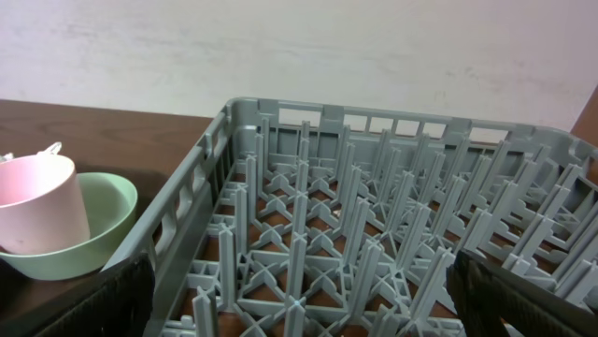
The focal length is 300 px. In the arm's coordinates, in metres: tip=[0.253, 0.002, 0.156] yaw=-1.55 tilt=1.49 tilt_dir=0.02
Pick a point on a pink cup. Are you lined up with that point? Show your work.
Pink cup: at (44, 227)
Where the gripper would land if lowered vertically: below the picture
Gap right in the picture ≈ -0.200 m
Gap up in the picture ≈ 0.120 m
Picture right, in the arm's axes = (cos(yaw), sin(yaw)) = (cos(-1.55), sin(-1.55)) = (0.021, -1.000)
Picture up, in the arm's axes = (-sin(yaw), cos(yaw)) = (1.000, 0.021)
Move = gap right * picture right + gap up * picture up = -0.200 * (0.021, -1.000) + 0.120 * (1.000, 0.021) = (0.116, 0.203) m
New position = tip + move = (0.253, 0.002) + (0.116, 0.203) = (0.369, 0.205) m
Distance to move = sqrt(0.116^2 + 0.203^2) = 0.234 m
Lined up (within 0.02 m)? 0.234 >= 0.02, so no
